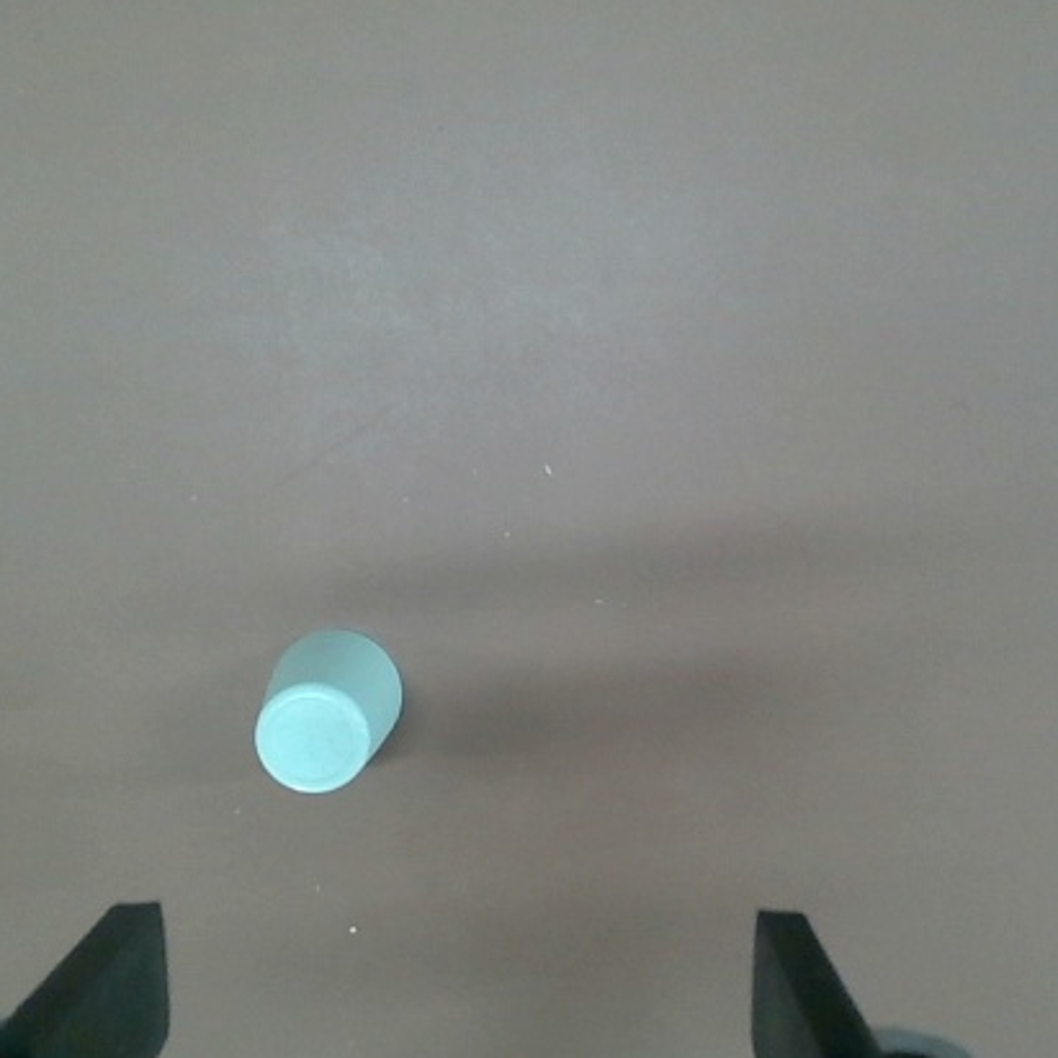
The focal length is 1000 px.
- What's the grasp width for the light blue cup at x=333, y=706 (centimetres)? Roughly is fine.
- Around 6 cm
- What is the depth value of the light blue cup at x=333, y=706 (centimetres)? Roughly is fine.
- Around 48 cm
